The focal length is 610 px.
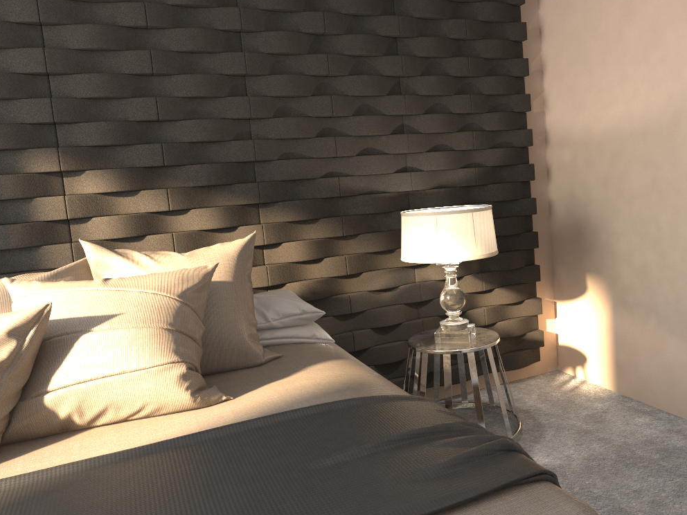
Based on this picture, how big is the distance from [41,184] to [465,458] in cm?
214

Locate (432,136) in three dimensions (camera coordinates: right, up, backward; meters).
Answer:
(0.48, 0.65, -3.24)

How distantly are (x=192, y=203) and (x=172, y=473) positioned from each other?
1.64m

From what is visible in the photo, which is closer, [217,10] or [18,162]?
[18,162]

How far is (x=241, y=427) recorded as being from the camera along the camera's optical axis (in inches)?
63.5

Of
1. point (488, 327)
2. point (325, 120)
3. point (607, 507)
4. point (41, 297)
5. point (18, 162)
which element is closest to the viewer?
point (41, 297)

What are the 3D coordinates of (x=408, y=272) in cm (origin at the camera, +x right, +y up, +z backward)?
(35, -8, -326)

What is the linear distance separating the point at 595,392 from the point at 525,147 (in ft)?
4.77

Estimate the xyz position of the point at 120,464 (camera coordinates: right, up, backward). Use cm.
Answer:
(-52, -48, -150)

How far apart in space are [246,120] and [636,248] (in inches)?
79.8

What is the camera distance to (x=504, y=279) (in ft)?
11.4

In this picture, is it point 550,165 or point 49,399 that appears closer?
point 49,399

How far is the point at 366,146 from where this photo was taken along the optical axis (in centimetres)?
313

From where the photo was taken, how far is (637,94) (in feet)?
9.30

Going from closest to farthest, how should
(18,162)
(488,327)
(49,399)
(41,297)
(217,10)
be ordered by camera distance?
(49,399) < (41,297) < (18,162) < (217,10) < (488,327)

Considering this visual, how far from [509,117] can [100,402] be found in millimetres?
2550

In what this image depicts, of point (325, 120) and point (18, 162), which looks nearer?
point (18, 162)

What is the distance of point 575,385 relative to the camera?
3.41 meters

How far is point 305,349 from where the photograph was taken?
96.6 inches

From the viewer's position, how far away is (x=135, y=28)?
274cm

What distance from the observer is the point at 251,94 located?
2.93 m

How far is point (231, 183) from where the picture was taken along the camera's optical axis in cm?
290

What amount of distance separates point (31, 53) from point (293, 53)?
1.08 m
